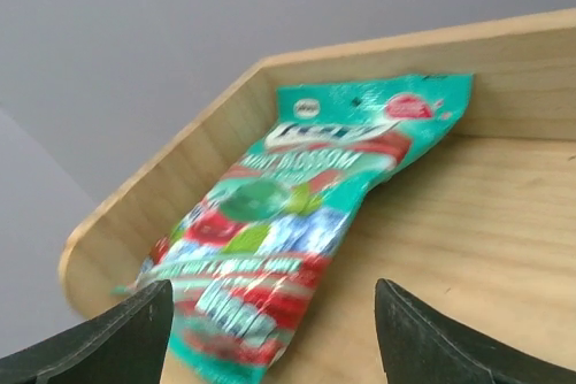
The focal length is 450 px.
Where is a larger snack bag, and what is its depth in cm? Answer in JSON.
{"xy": [244, 261], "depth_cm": 18.6}
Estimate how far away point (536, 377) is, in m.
0.071
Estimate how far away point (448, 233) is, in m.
0.185
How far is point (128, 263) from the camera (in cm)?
25.9
